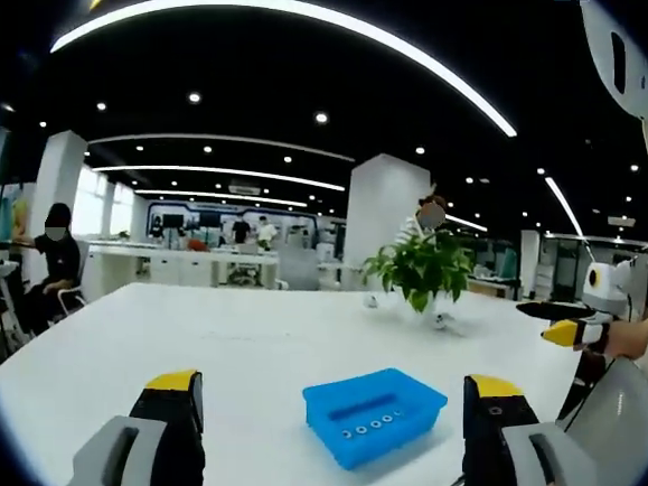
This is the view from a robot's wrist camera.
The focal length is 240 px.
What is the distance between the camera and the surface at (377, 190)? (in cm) The depth is 316.6 cm.
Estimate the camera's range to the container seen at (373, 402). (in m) The camera is 0.300 m from the container seen at (373, 402).
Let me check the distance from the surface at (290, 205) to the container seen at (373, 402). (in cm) 518.3 cm
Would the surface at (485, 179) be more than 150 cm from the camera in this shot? Yes.
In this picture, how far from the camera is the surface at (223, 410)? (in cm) Maybe 24.8 cm.
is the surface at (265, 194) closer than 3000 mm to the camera No.
